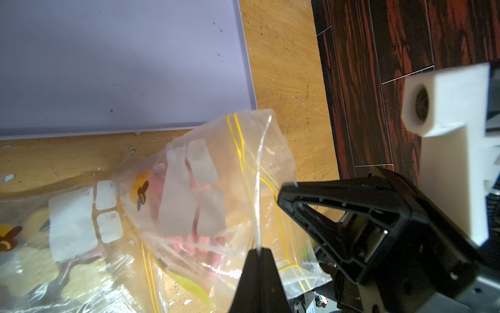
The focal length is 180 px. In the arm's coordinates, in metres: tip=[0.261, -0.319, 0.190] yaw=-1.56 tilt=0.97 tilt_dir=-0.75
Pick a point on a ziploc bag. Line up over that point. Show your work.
Ziploc bag: at (77, 263)
Going straight down, the gripper lands at: (155, 220)
Gap right in the picture: about -0.066 m
Gap up in the picture: about -0.023 m
Picture right, in the arm's axes = (cos(yaw), sin(yaw)) = (cos(-1.56), sin(-1.56)) = (0.011, -1.000)
Picture up, in the arm's axes = (-sin(yaw), cos(yaw)) = (1.000, 0.011)
Move = gap right * picture right + gap up * picture up = -0.066 * (0.011, -1.000) + (-0.023) * (1.000, 0.011) = (-0.024, 0.066) m
Target = tip + move = (0.261, -0.319) + (-0.024, 0.066) = (0.237, -0.253) m
Length of the move = sqrt((-0.024)^2 + 0.066^2) = 0.070 m
Lined up before the move (within 0.02 m)? 0.070 >= 0.02, so no
